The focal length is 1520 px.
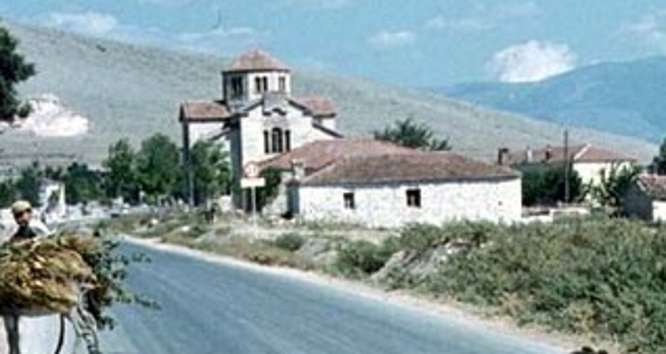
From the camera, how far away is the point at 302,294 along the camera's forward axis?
3135 cm

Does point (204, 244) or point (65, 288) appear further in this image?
point (204, 244)

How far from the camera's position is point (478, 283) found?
29189 mm

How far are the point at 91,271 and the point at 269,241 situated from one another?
4158cm

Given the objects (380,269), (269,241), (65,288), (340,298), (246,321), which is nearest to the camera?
(65,288)

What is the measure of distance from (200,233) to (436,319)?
1998 inches

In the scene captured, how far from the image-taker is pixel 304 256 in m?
50.3

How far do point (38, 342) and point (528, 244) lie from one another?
40.7ft

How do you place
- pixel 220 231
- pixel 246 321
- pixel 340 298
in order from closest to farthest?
pixel 246 321, pixel 340 298, pixel 220 231

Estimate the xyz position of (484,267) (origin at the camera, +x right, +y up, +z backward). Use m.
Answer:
(3.06, -1.82, -30.45)

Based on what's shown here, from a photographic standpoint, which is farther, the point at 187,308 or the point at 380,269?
the point at 380,269

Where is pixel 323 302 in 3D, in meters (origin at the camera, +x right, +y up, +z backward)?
(-0.18, -2.36, -28.46)

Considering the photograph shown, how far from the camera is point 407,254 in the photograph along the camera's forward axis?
127ft

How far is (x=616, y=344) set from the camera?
19.5 m

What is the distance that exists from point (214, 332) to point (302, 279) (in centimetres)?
1678

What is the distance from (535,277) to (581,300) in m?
3.48

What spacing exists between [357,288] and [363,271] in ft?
19.1

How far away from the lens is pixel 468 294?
2889cm

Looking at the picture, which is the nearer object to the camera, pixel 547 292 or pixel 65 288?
pixel 65 288

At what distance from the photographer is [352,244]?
4613 cm

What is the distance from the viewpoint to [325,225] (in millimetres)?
77188

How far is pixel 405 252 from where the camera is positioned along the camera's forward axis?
39086 millimetres

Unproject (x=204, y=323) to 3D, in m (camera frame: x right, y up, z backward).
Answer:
(-1.97, -2.24, -23.34)
